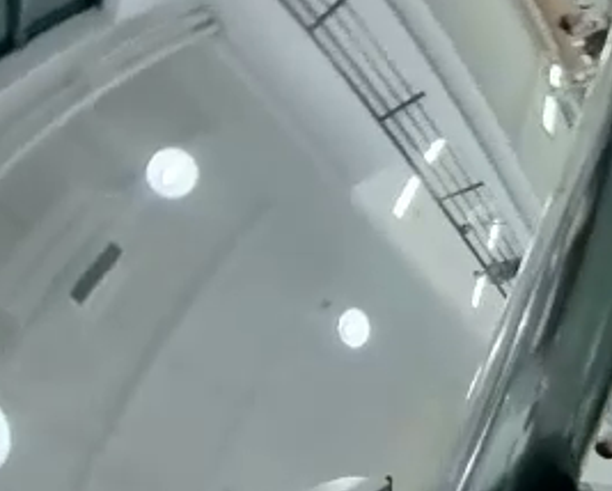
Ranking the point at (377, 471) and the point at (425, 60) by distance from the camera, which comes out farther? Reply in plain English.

The point at (377, 471), it's more distant.

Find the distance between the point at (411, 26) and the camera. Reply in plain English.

Roughly 3.18 metres from the viewpoint.

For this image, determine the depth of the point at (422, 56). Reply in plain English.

Roughly 3.24 metres from the viewpoint.

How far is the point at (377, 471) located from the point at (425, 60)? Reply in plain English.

Estimated: 5.97 metres.

